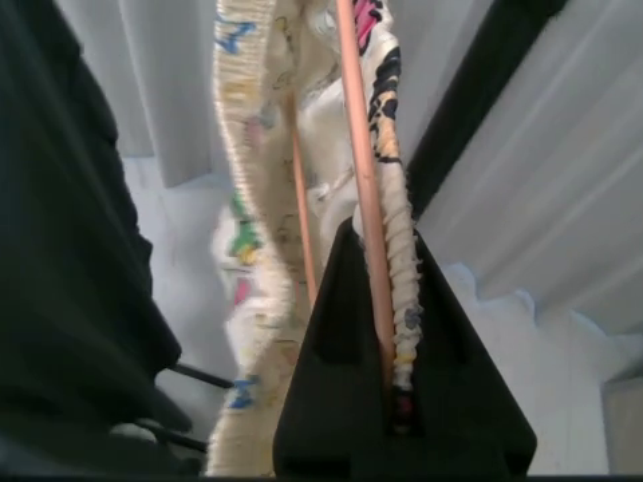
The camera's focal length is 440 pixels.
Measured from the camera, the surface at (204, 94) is 107.5 cm away.
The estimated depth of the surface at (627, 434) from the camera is 111.2 cm.
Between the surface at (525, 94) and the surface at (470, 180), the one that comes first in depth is the surface at (525, 94).
